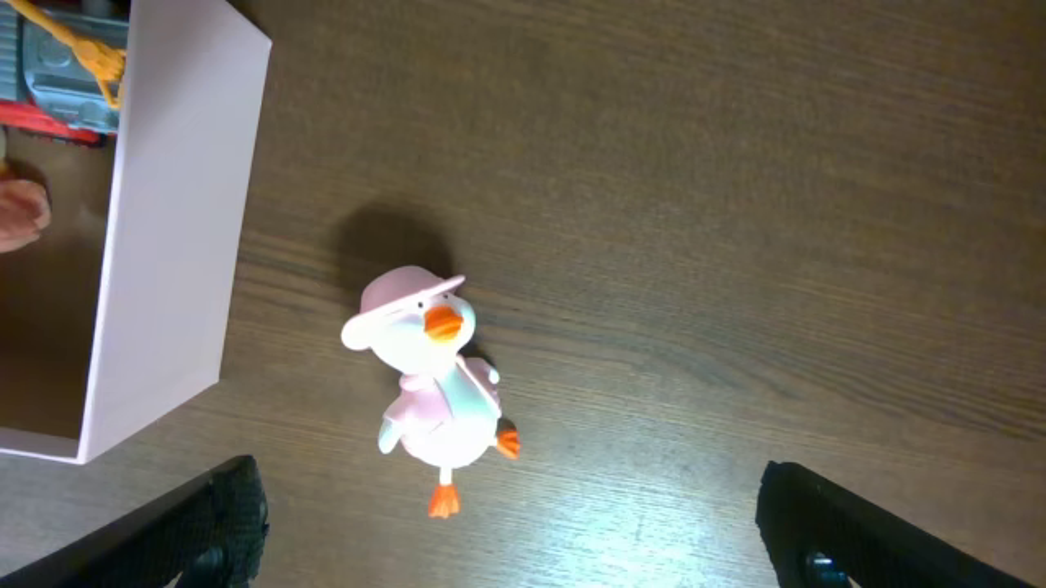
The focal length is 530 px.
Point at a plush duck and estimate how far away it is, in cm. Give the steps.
Location: (412, 324)
Endpoints: (391, 272), (457, 467)
Apparent size = sqrt((457 - 391)^2 + (467 - 272)^2) = 206 px
Real size: about 10.2 cm
Distance = focal length * real size / apparent size = 530 * 10.2 / 206 = 26.2 cm
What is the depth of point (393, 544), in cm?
31.4
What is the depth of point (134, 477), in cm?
29.7
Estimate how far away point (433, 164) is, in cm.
28.8
